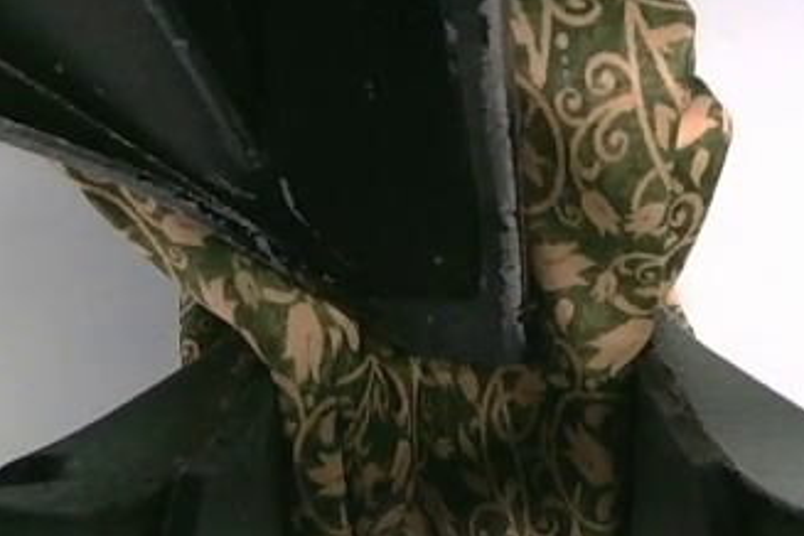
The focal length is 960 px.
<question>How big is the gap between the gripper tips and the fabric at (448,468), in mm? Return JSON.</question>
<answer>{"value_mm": 33}</answer>
